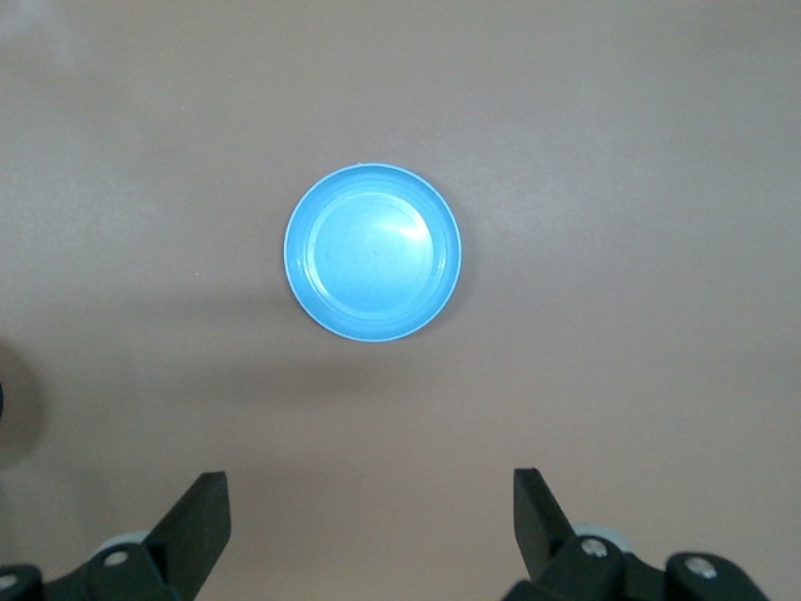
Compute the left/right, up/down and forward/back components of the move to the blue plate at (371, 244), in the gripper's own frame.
2.2 cm left, 8.0 cm up, 39.9 cm forward.
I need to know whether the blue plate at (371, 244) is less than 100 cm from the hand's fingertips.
Yes.
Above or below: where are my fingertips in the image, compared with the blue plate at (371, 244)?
Below.
